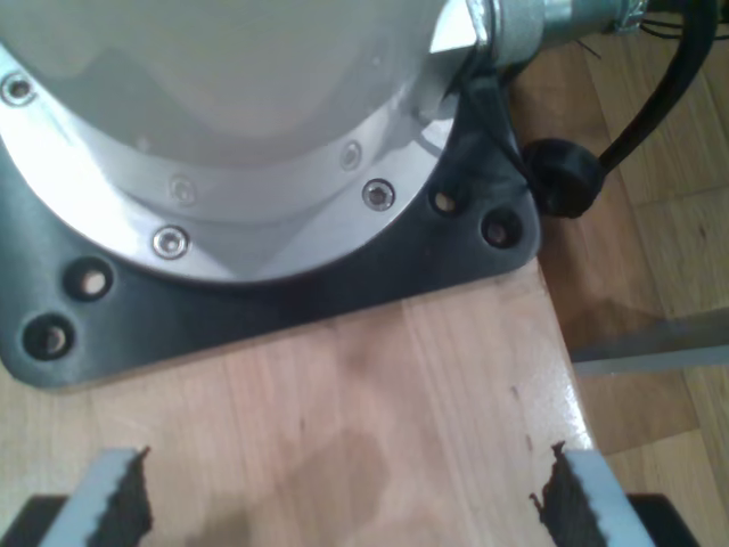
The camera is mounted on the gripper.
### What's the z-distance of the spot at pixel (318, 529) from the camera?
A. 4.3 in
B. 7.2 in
B

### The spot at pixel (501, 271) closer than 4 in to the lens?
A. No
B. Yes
A

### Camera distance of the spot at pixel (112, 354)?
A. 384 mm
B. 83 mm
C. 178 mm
C

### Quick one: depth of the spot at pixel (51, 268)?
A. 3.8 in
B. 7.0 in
B

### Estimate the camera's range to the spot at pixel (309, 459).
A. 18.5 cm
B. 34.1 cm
A

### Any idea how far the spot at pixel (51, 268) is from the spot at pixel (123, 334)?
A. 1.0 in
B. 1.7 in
A

